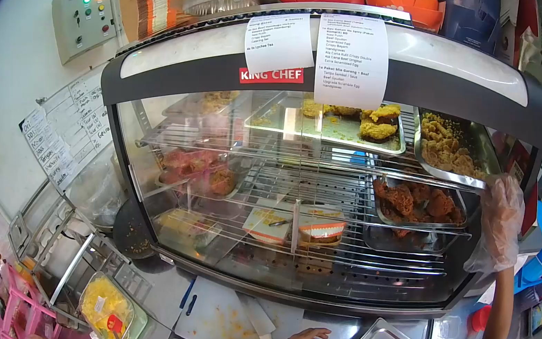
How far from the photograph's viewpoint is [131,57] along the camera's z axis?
304 mm

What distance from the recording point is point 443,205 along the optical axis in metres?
0.35

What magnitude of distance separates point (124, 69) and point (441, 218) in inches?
28.71

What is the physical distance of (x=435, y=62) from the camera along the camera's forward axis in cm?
16.2

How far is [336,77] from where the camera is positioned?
0.668ft

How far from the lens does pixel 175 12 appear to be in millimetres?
247

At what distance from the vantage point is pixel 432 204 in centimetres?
36.6

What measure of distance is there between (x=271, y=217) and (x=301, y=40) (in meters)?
0.41

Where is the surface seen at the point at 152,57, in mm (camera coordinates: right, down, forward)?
(-203, -190, 282)

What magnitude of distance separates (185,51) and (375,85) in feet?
0.85

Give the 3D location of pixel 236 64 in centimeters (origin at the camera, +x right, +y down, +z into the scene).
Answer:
(-4.4, -13.3, 24.2)

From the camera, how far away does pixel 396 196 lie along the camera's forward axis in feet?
1.27

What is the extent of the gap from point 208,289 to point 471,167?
0.73m

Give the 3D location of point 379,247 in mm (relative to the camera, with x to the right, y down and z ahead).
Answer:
(275, 199, 466)

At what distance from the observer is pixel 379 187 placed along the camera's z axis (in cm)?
40.6

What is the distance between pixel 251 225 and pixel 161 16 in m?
0.48

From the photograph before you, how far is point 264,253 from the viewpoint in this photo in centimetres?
55.7
